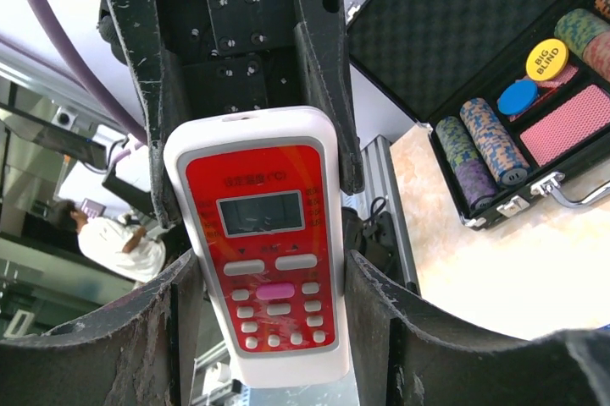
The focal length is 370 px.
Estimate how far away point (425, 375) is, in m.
0.061
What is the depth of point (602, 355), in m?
0.033
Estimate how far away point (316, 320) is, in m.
0.144
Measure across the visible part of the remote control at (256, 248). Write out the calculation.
Physical size ≈ 5.2 cm
Edge pixels: (195, 252), (343, 243)
Apparent size = sqrt((343 - 195)^2 + (252 - 243)^2) = 148 px
